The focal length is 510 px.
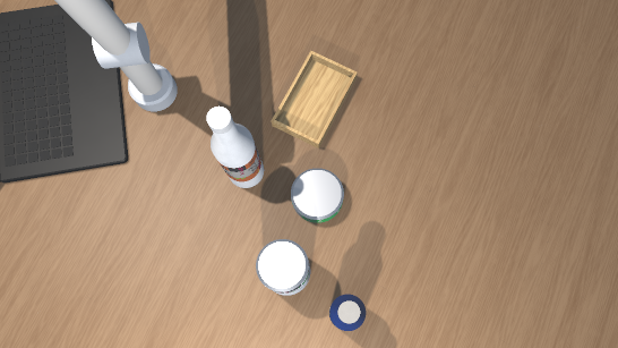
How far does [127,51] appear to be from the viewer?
737mm

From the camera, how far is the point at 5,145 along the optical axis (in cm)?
87.6

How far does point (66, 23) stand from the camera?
36.87 inches

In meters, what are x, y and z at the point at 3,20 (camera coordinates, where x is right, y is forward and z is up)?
(-0.534, 0.941, 0.266)

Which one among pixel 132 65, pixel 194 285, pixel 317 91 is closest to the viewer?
pixel 132 65

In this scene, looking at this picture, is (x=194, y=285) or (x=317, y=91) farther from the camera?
(x=317, y=91)

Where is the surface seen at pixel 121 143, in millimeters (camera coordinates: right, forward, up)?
(-311, 872, 50)

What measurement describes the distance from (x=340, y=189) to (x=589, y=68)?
0.499 meters

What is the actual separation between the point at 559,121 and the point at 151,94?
0.692 meters

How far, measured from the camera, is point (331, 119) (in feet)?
2.826

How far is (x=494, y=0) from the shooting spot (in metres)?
0.942

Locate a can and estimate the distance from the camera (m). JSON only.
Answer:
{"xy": [283, 266], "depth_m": 0.710}

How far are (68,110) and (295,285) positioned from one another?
50.1cm

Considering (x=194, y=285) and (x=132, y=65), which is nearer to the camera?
(x=132, y=65)

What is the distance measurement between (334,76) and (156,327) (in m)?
0.507

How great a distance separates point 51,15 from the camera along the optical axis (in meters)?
0.941

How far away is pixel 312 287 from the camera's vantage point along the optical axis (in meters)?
0.809

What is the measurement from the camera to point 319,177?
32.37 inches

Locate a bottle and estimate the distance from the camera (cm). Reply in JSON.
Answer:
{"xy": [348, 312], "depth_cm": 67.9}
